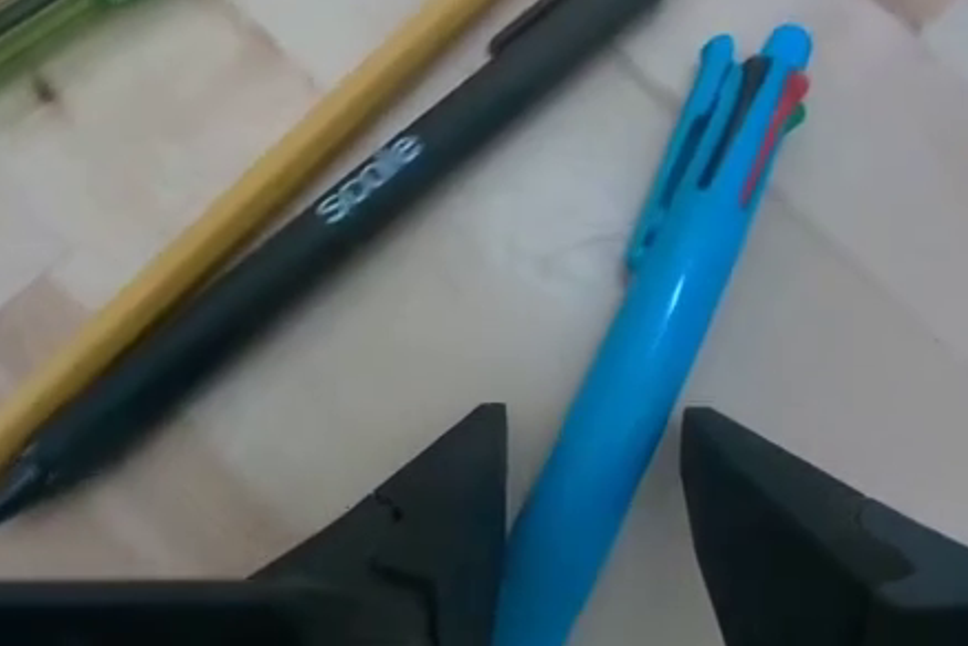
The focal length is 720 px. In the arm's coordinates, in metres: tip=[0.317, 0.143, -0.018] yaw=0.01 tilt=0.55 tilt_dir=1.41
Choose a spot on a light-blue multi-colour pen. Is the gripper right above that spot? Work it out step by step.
Light-blue multi-colour pen: pixel (648, 386)
Spot straight below the gripper: (599, 433)
Offset right in the picture ~ 0.005 m
Offset up in the picture ~ 0.007 m
Picture right, in the arm's axes = (cos(yaw), sin(yaw)) = (cos(0.01), sin(0.01)) = (1.000, 0.010)
Picture up, in the arm's axes = (-sin(yaw), cos(yaw)) = (-0.010, 1.000)
Move = offset right * picture right + offset up * picture up = 0.005 * (1.000, 0.010) + 0.007 * (-0.010, 1.000) = (0.005, 0.007) m
Target = tip + move = (0.317, 0.143) + (0.005, 0.007) = (0.322, 0.150) m
Length of the move = sqrt(0.005**2 + 0.007**2) = 0.009 m
Lined up (within 0.02 m)? 0.009 < 0.02, so yes
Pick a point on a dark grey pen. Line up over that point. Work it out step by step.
Dark grey pen: pixel (328, 206)
Spot straight below the gripper: (599, 433)
Offset right in the picture ~ -0.041 m
Offset up in the picture ~ 0.032 m
Picture right, in the arm's axes = (cos(yaw), sin(yaw)) = (cos(0.01), sin(0.01)) = (1.000, 0.010)
Picture up, in the arm's axes = (-sin(yaw), cos(yaw)) = (-0.010, 1.000)
Move = offset right * picture right + offset up * picture up = -0.041 * (1.000, 0.010) + 0.032 * (-0.010, 1.000) = (-0.041, 0.032) m
Target = tip + move = (0.317, 0.143) + (-0.041, 0.032) = (0.276, 0.175) m
Length of the move = sqrt((-0.041)**2 + 0.032**2) = 0.052 m
Lined up before the move (within 0.02 m)? 0.052 >= 0.02, so no
